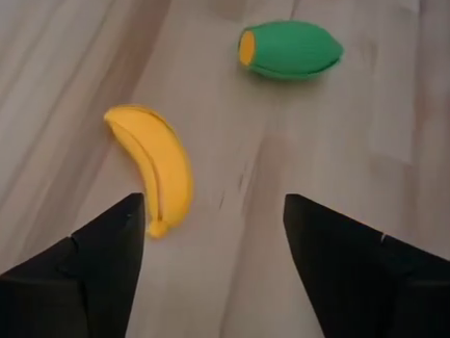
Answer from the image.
To turn away from the curved yellow plastic banana, should the wrist camera pan left or right?
Options: right | left
right

If the camera swivels sideways, in which direction, left or right, is the curved yellow plastic banana lost before it is ever centred?
Options: left | right
right

